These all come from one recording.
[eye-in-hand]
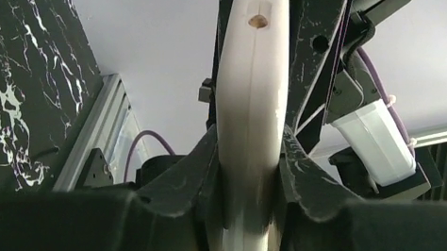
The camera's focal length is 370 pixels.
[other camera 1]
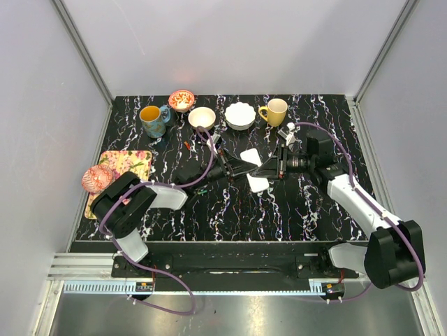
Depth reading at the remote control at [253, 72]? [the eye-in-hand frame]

approx. 3 inches

